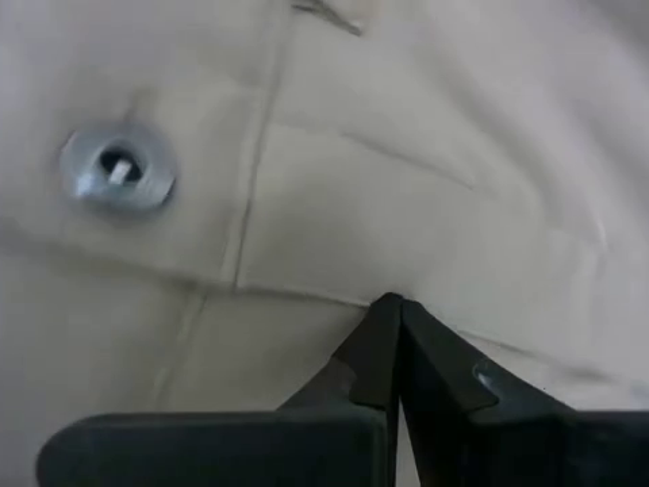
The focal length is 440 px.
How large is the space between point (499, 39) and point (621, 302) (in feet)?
0.29

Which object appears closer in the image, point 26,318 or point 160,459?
point 160,459

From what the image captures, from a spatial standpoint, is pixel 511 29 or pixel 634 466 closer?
pixel 634 466

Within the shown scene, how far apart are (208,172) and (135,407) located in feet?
0.18

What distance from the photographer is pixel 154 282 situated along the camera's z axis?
0.10m

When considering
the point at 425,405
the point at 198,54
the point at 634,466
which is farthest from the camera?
the point at 198,54

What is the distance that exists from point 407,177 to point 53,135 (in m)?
0.08

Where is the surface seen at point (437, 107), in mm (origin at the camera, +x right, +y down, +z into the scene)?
(31, -37, 119)

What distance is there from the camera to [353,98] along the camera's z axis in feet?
0.38

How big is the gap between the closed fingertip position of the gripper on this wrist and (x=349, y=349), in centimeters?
3.3

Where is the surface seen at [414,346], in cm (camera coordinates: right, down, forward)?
(1.7, 1.9, 8.1)

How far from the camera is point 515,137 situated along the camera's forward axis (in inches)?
4.83

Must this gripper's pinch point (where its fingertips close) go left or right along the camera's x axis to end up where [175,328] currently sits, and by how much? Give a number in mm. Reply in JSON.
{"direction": "left", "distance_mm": 52}

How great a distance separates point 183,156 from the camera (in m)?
0.10

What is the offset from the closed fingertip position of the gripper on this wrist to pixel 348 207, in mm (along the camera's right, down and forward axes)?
(-11, -29, 4)

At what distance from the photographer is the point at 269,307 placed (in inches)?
4.26

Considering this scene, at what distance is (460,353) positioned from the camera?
0.243 ft

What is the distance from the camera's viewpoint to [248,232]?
10.6 cm

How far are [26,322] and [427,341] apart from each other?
8.4 cm

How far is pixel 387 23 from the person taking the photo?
11.7 cm

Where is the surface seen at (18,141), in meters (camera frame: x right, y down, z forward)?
(-0.064, -0.021, 0.095)

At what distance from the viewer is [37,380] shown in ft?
0.31

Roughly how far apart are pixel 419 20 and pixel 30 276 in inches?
4.47

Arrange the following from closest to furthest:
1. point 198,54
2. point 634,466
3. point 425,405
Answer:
point 634,466, point 425,405, point 198,54

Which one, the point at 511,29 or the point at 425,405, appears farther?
the point at 511,29

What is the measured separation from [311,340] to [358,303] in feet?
0.05
